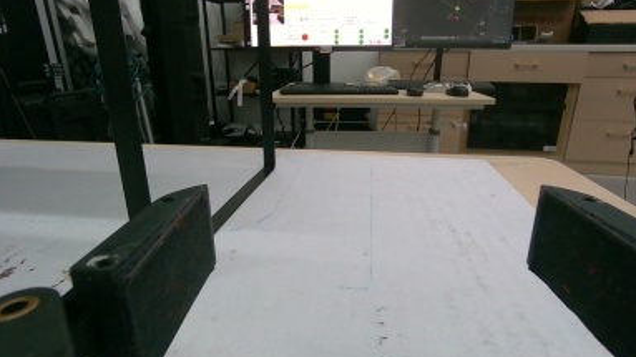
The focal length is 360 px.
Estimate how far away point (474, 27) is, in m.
1.43
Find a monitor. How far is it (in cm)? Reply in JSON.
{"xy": [450, 14], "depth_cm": 143.3}
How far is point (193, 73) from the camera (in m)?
2.29
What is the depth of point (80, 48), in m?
2.22
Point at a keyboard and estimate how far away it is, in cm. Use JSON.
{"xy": [296, 88], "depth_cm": 138.1}
